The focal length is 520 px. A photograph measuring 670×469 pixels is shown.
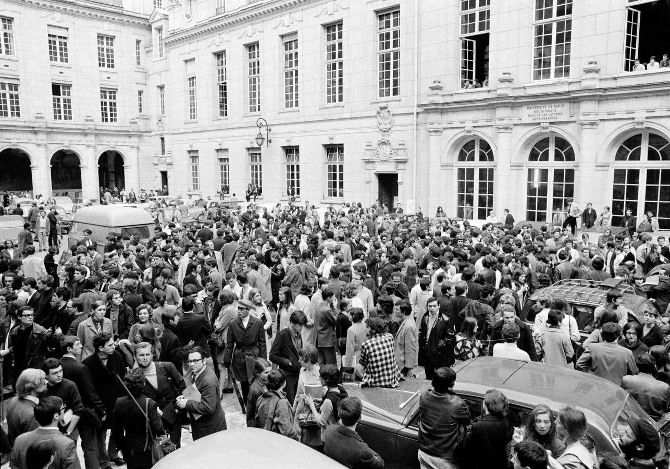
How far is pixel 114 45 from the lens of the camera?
44.6 meters

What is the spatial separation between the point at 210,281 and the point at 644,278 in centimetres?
852

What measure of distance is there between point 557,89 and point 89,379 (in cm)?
1904

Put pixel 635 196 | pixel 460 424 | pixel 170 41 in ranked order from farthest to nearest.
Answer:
pixel 170 41 → pixel 635 196 → pixel 460 424

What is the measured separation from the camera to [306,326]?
8.04 m

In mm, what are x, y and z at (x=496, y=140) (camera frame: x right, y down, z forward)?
(6767, -3946, 21688)

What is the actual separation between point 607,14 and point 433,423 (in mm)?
19048

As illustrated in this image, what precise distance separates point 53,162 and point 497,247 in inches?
1798

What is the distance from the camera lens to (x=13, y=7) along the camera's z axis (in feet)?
127

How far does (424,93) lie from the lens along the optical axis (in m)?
24.2

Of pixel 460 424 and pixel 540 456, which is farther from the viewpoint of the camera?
pixel 460 424

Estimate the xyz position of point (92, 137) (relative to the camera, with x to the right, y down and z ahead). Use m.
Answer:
(-20.30, -8.15, 43.34)

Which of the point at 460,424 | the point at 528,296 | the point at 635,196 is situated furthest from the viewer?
the point at 635,196

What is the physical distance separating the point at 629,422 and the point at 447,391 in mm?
1529

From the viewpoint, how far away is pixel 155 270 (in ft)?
35.7

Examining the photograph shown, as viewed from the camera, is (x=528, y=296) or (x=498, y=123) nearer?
(x=528, y=296)

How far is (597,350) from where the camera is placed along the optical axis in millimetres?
6215

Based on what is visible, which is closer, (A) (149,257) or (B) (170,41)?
(A) (149,257)

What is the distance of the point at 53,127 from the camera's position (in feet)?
135

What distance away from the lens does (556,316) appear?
267 inches

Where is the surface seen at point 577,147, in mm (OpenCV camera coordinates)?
(9165, -3278, 19531)

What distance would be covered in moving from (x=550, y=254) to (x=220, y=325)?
733cm

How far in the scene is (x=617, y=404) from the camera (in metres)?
4.88
